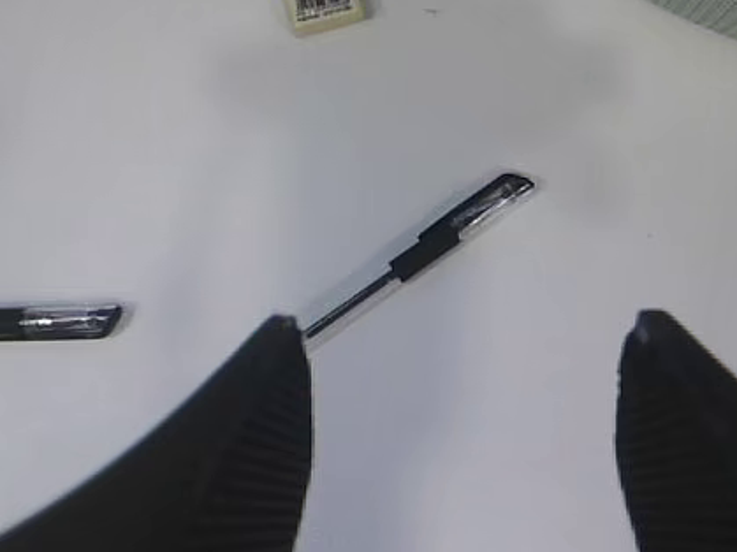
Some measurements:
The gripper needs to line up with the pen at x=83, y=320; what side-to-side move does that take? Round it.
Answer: left 0.15 m
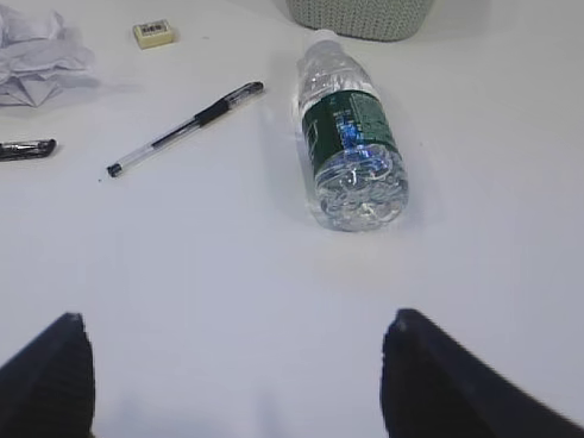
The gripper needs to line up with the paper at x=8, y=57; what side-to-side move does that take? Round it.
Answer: left 0.16 m
